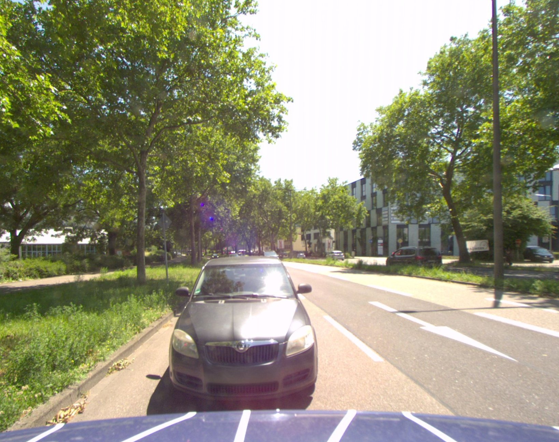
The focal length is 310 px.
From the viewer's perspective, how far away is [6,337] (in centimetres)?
500

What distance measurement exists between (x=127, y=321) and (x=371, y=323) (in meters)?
5.25

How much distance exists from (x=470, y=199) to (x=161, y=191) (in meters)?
30.2

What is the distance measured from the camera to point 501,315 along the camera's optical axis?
791cm

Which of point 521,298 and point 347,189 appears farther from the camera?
point 347,189

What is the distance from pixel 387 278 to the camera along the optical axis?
17744 millimetres

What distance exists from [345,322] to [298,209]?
5033 cm

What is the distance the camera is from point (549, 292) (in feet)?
33.1

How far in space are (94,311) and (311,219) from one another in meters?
60.6

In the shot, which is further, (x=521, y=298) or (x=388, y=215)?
(x=388, y=215)

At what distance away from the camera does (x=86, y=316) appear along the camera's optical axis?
6.61m

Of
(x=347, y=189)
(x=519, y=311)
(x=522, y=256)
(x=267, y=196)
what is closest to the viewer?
(x=519, y=311)

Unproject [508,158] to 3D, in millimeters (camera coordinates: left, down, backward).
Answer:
(-11910, -3142, -18292)

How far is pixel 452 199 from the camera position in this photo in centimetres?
3279

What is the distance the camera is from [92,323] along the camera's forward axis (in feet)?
17.9

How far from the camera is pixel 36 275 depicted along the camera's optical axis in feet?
54.1

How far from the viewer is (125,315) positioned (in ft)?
20.1

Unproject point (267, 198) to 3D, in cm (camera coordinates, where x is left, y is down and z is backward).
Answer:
(238, -361, -5250)

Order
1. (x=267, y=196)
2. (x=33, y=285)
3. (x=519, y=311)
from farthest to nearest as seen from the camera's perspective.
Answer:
1. (x=267, y=196)
2. (x=33, y=285)
3. (x=519, y=311)

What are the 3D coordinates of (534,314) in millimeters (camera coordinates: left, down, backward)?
(-6079, 2294, -8004)

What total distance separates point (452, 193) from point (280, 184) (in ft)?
100

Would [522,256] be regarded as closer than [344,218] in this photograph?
Yes

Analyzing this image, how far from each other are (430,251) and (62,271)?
23.1 m
